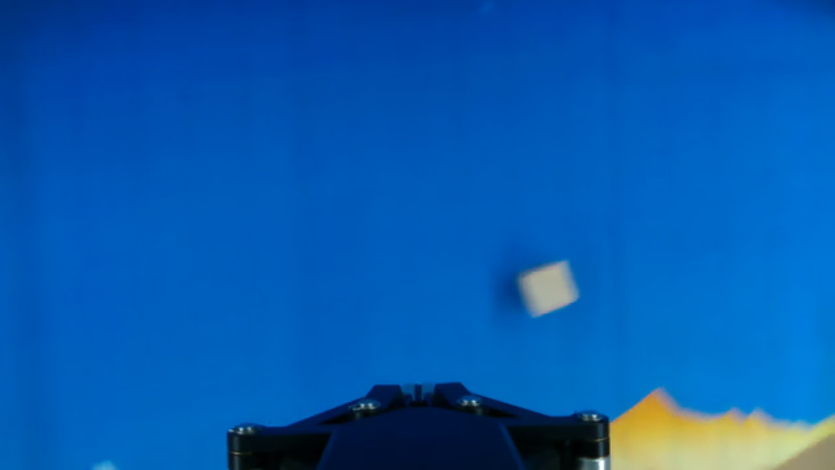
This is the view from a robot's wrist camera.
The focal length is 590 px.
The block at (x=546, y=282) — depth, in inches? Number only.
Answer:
16.9
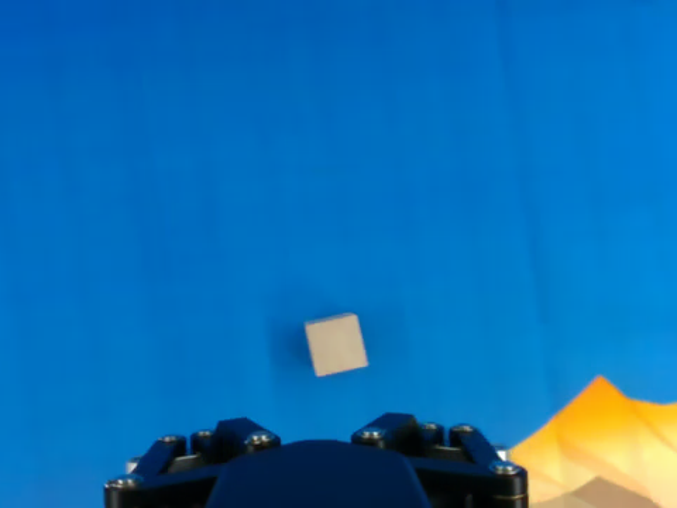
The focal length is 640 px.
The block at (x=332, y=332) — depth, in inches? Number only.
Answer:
15.0
